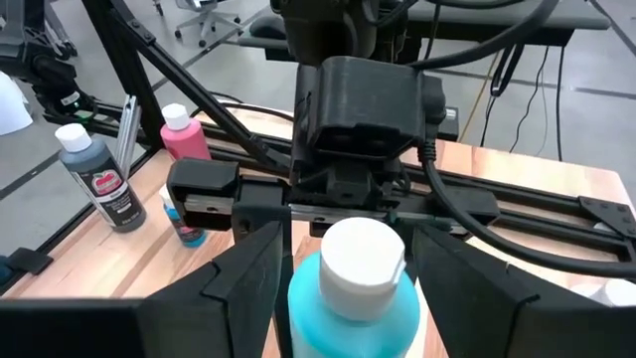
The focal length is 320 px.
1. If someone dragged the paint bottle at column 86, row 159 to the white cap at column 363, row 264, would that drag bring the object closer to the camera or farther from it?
closer
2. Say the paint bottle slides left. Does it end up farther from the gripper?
yes
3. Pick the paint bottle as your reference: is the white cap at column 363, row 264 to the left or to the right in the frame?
right
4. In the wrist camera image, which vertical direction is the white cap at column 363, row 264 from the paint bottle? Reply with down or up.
down
